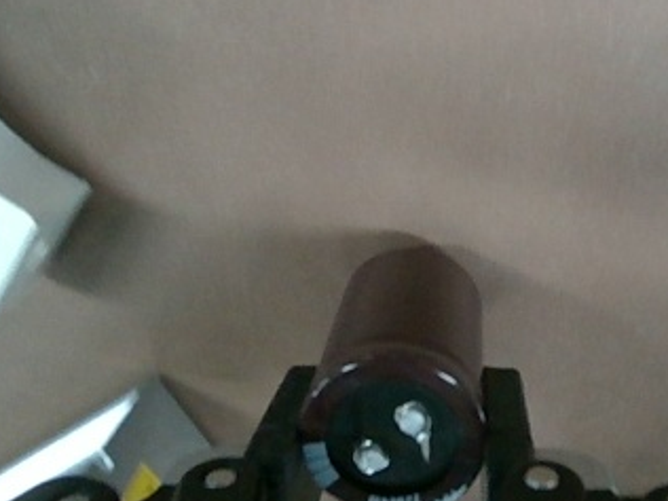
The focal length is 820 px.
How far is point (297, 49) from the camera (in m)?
0.164
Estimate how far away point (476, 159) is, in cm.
16.9
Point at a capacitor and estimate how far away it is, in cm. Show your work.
Pixel: (398, 387)
Edges: (312, 383), (481, 378)
Apparent size = √((481 − 312)² + (383 − 378)²) = 169 px
True size ≈ 2.7 cm
Distance from the camera = focal length × true size ÷ apparent size = 820 × 2.7 ÷ 169 = 13.1 cm
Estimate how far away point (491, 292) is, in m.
0.176
